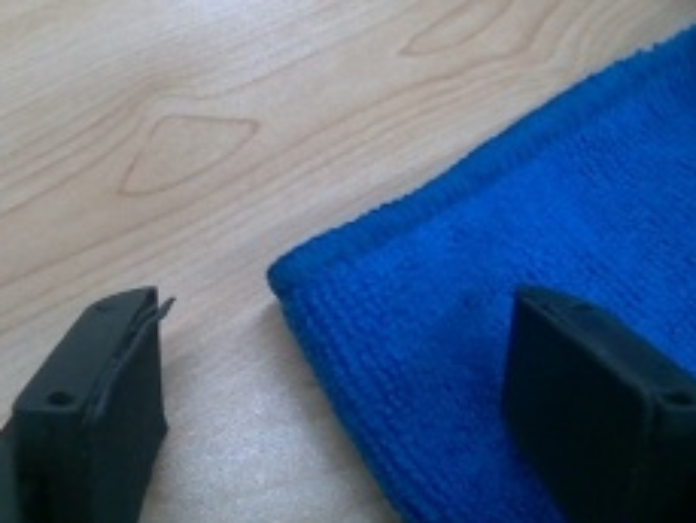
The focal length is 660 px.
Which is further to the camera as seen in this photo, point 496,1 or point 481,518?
point 496,1

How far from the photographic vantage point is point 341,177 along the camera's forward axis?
13.1cm

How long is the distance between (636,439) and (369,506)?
1.75 inches

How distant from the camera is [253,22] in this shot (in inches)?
5.79

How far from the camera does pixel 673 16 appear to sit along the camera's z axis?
0.167 m

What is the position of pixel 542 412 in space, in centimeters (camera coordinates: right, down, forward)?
(2.4, 1.9, 8.6)

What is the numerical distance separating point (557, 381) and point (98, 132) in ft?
0.315

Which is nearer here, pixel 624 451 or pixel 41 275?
pixel 624 451

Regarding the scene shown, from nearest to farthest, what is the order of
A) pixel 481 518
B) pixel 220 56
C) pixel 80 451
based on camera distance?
pixel 80 451
pixel 481 518
pixel 220 56

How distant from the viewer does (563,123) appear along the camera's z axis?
127 mm

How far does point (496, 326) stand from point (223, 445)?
0.047m

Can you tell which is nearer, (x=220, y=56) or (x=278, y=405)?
(x=278, y=405)

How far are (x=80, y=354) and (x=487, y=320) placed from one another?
5.9cm

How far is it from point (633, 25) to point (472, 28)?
3.9cm

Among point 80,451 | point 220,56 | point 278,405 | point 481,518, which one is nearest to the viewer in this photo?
point 80,451

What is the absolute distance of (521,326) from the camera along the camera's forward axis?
0.092 m

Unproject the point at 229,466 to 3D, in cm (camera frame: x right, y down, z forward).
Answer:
(-1.9, 3.3, 10.2)

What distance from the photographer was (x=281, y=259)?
102 millimetres

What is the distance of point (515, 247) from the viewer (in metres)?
0.109

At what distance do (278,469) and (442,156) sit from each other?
0.232 ft

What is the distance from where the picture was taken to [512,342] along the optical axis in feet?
0.308

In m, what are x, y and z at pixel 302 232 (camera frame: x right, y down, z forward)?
(-0.009, -0.005, 0.124)

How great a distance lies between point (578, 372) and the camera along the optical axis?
80mm
